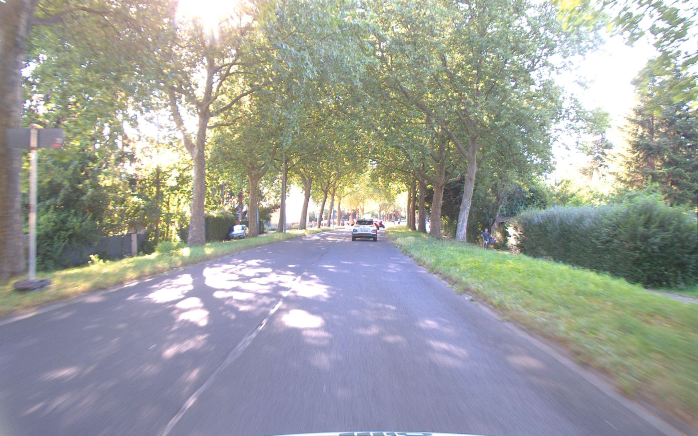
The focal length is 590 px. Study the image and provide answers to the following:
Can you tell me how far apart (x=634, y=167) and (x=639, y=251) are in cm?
4008

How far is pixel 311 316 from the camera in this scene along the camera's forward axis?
9.06m

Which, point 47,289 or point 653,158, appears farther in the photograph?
point 653,158

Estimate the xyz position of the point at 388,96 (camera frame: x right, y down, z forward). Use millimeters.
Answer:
(2229, -7558, 39329)

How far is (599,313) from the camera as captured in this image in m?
8.48

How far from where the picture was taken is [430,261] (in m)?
19.6

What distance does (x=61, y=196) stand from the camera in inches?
1079

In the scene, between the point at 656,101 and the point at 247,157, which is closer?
the point at 656,101

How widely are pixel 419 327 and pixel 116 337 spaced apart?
4.02 metres

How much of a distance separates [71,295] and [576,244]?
22868 mm

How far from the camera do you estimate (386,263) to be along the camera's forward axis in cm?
2098

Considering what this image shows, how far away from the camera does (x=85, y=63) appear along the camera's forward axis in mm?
15866

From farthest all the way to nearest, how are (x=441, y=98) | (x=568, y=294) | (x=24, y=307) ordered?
(x=441, y=98), (x=568, y=294), (x=24, y=307)

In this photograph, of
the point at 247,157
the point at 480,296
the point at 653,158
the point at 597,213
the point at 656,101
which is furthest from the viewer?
the point at 653,158

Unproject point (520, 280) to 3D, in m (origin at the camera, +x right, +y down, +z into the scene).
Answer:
(3.45, 1.32, 12.26)

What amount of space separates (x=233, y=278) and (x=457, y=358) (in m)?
9.23

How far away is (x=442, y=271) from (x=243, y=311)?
27.1ft

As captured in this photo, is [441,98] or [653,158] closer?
[441,98]

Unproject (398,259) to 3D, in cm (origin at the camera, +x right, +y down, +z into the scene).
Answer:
(174, 171, 2322)

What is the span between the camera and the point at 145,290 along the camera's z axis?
12.2 meters

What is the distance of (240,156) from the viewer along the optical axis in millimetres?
38902

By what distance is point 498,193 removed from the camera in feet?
173

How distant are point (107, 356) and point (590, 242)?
2332cm
